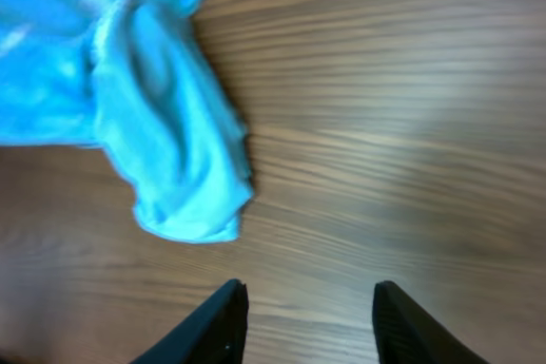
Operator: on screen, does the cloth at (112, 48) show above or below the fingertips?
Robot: above
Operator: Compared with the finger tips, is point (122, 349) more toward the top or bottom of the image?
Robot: bottom
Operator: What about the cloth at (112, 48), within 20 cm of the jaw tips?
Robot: nope
